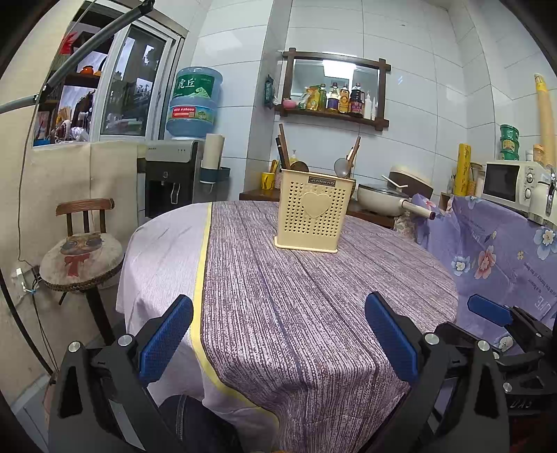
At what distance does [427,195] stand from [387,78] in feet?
2.890

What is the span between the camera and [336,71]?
3.771 ft

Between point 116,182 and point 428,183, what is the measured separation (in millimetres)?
1706

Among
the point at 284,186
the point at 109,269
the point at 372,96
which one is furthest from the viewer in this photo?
the point at 372,96

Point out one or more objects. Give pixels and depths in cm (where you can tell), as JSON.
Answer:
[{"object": "wooden chair", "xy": [81, 251]}, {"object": "metal spoon", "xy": [340, 166], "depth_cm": 42.5}, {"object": "pot", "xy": [382, 200], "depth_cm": 91.3}, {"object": "floral purple cover", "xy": [494, 244]}, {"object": "microwave", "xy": [508, 181]}, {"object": "purple striped cloth", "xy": [299, 296], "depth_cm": 27.4}]

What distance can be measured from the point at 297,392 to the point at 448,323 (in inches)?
5.89

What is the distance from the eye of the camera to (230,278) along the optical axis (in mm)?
295

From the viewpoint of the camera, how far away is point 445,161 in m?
1.126

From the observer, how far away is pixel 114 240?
0.567 meters

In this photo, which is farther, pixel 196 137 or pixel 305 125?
pixel 305 125

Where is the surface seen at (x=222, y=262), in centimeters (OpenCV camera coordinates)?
(-9.1, 4.7, 33.6)

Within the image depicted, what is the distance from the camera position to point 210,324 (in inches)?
7.89

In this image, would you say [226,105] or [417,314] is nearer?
[417,314]

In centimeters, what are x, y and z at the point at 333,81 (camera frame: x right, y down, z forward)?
(37.8, -106.5, 117.9)

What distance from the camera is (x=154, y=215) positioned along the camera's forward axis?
1013mm

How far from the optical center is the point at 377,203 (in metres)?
0.932

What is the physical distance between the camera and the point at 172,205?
3.154 ft

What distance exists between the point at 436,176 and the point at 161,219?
1.630 meters
